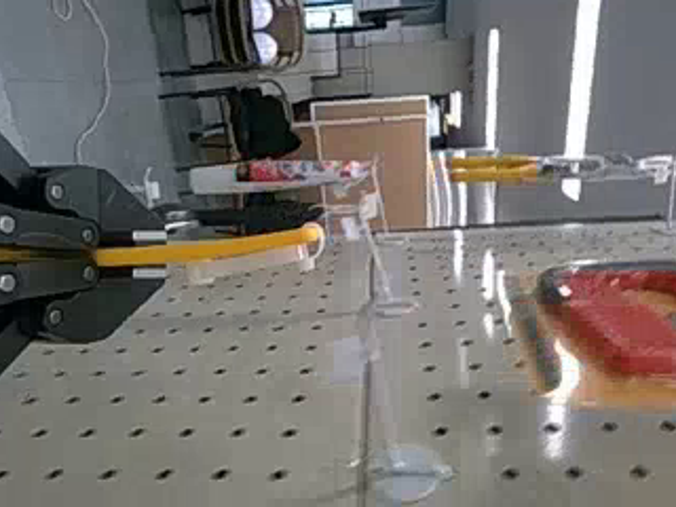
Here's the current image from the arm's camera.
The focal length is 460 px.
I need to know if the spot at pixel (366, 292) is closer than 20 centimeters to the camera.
no
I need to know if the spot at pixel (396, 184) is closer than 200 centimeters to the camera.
no
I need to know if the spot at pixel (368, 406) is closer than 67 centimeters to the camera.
yes
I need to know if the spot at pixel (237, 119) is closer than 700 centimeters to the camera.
yes
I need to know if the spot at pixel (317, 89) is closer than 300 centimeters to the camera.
no
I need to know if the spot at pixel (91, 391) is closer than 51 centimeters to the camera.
yes
